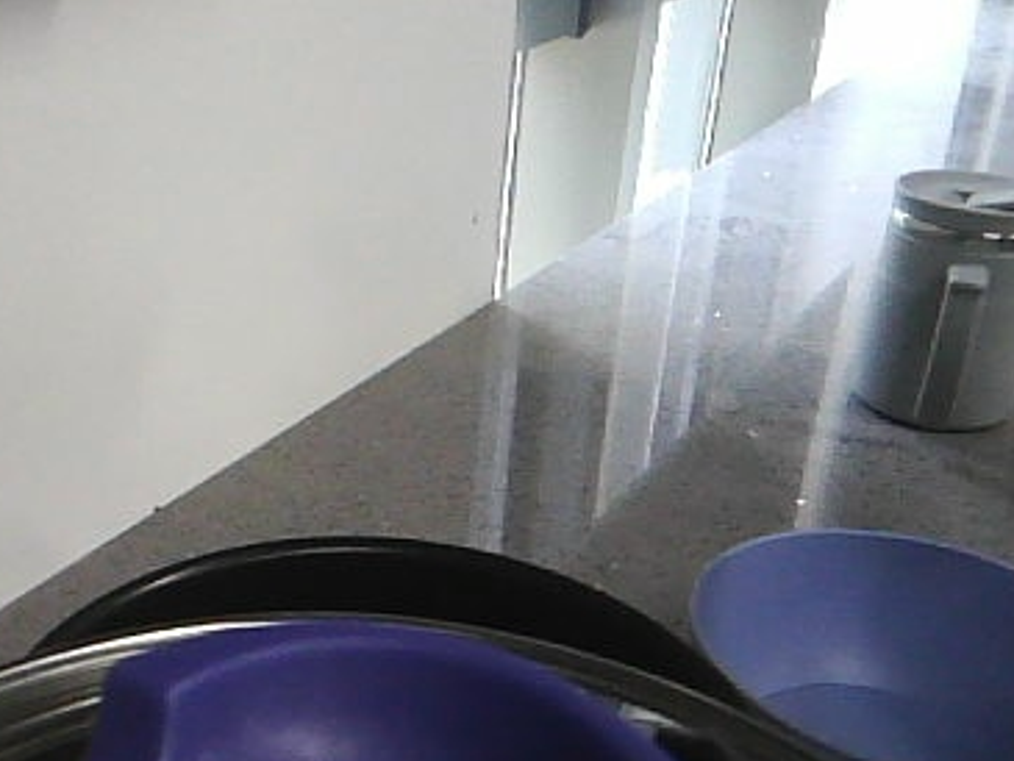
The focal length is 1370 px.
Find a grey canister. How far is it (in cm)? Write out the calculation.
Location: (959, 287)
Edges: (925, 425), (986, 174)
Apparent span = √((986 − 925)² + (425 − 174)²) = 258 px
Real span ≈ 14.4 cm
Distance = focal length × real span / apparent span = 1370 × 14.4 / 258 = 76.5 cm
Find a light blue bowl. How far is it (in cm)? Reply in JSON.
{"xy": [959, 679], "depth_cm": 51.1}
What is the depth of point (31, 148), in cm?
51.3
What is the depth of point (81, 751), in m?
0.191
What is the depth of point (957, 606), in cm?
51.3
